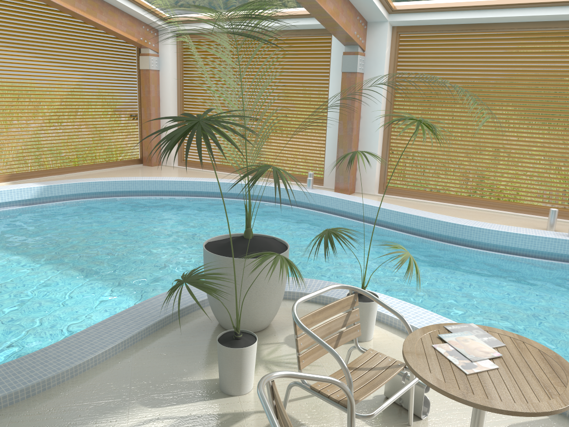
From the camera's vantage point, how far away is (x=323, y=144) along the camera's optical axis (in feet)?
33.0

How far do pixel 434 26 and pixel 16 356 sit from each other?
7.73 meters

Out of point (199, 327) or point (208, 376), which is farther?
point (199, 327)

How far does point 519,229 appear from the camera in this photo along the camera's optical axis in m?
6.84

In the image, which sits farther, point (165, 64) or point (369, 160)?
point (165, 64)

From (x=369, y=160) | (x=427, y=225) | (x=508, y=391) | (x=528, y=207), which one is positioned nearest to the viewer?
(x=508, y=391)

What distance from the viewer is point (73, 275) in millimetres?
5444

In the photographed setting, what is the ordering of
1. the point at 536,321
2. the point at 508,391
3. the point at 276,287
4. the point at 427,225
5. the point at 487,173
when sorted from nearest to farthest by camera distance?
1. the point at 508,391
2. the point at 276,287
3. the point at 536,321
4. the point at 427,225
5. the point at 487,173

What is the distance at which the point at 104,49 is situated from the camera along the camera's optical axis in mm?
10835

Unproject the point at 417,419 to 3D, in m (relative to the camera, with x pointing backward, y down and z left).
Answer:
(-2.82, 1.18, -0.76)

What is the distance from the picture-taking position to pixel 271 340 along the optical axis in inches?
144

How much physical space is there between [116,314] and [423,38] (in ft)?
24.0

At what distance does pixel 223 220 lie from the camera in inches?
316

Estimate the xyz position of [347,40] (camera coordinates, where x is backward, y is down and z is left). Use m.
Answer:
(-8.40, -2.94, -1.07)

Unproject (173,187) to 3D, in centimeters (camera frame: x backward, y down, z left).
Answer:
(-955, -51, 215)

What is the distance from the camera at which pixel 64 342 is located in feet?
11.0

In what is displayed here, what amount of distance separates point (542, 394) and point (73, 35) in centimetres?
1078

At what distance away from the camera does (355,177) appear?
930 cm

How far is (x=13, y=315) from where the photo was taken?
14.6 feet

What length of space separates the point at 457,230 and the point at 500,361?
5.23 m

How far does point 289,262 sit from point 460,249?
468 cm

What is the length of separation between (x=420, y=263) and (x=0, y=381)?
4.84 meters

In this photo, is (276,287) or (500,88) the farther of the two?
(500,88)
